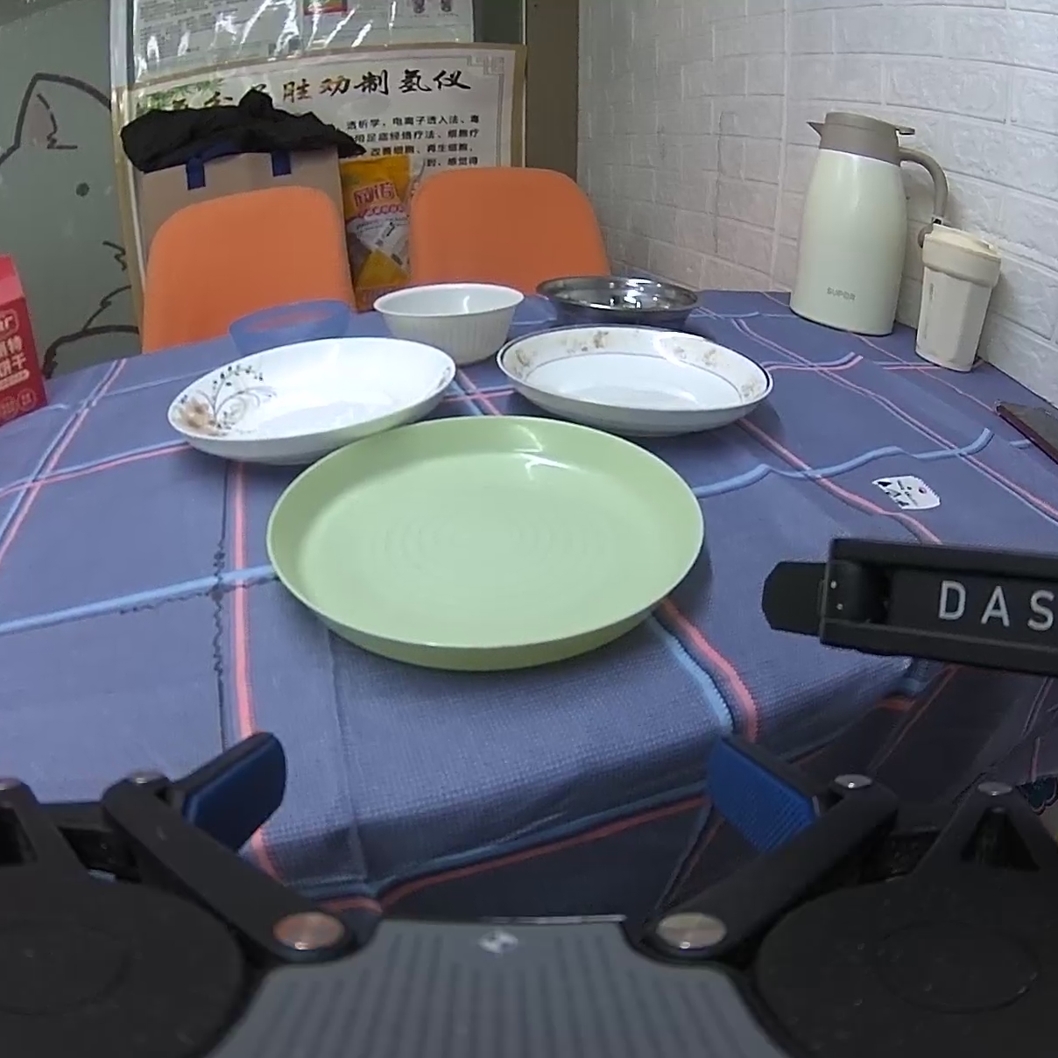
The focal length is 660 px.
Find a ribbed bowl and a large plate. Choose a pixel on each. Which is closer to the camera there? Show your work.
Ribbed bowl: at (448, 320), depth ≈ 43.1 cm
Large plate: at (483, 539), depth ≈ 28.1 cm
Comparison: 28.1 < 43.1
Answer: large plate
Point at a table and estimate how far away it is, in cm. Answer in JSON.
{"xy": [45, 613], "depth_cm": 24.0}
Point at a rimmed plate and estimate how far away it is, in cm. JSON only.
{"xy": [634, 380], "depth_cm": 43.6}
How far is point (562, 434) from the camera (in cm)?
33.1
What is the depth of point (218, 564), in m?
0.269
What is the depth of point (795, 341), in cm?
56.3
